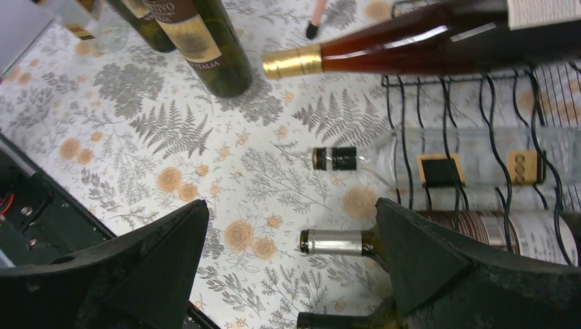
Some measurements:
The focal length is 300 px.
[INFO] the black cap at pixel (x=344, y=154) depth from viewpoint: 347 millimetres
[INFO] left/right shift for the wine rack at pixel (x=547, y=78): Right 340 millimetres
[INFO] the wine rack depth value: 391 millimetres
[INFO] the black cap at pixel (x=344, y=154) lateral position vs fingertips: Right 60 millimetres
